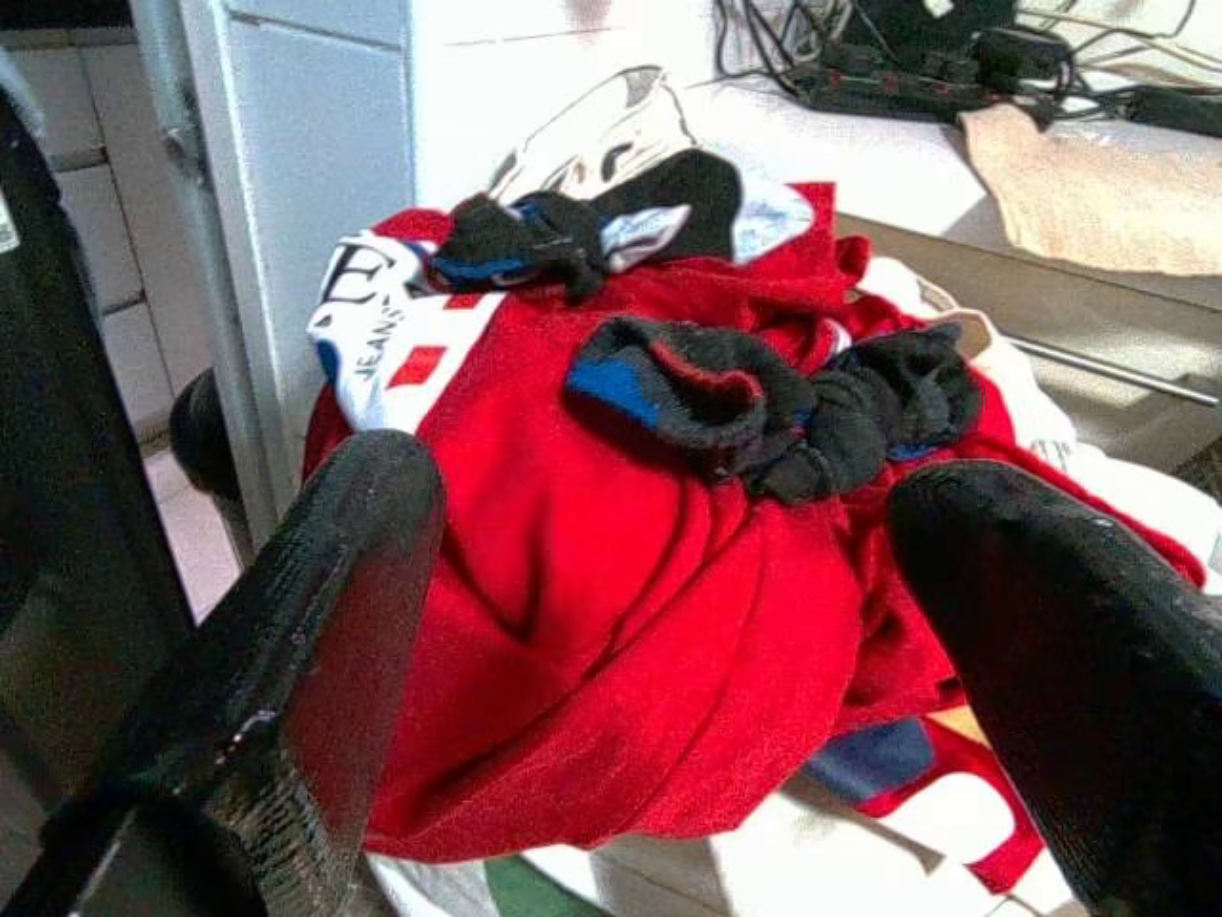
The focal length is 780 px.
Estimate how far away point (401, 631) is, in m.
0.085
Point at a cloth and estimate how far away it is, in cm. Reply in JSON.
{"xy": [638, 625], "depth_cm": 20.3}
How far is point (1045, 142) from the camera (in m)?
0.669
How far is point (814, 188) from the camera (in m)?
0.402
